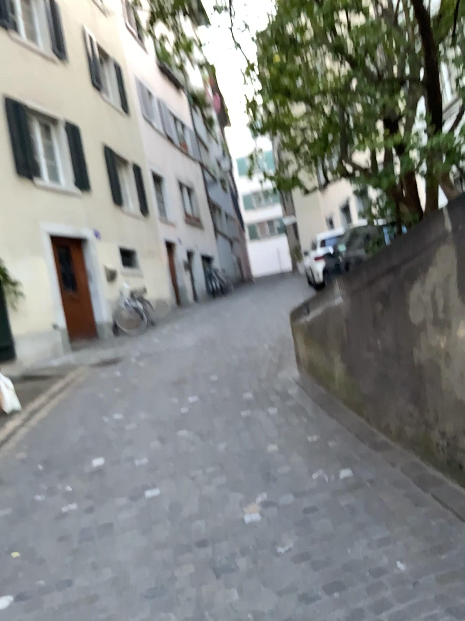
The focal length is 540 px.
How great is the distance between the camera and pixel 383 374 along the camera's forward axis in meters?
3.60

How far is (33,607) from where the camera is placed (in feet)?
8.24

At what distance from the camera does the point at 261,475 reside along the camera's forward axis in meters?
3.40

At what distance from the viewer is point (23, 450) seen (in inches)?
188

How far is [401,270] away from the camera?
126 inches

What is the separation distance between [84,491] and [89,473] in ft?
0.93

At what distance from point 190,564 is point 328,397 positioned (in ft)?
7.31

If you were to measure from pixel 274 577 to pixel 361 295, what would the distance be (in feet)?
6.95

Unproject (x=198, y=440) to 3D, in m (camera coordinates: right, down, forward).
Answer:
(-0.26, 1.01, 4.24)

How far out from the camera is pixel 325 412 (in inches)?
169

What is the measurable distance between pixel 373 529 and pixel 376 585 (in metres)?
0.41

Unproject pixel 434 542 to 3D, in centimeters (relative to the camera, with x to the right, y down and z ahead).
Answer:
(90, 103, 242)

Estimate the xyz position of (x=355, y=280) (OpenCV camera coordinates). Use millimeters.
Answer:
(921, -223, 4060)

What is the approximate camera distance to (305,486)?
3139 millimetres

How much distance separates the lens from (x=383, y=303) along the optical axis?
3.50 m

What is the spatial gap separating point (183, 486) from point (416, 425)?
1.49 metres

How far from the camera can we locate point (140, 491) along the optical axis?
3.50 m

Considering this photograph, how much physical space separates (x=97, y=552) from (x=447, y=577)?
175 centimetres
